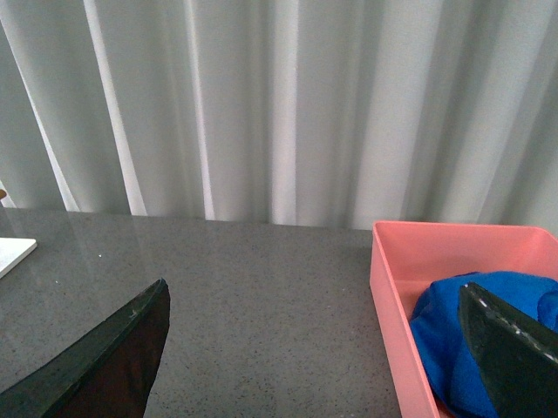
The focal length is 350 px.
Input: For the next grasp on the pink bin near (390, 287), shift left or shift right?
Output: right
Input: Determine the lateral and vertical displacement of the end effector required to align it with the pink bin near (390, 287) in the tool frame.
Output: right by 111 mm and down by 188 mm
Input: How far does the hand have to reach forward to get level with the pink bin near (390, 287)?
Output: 209 mm
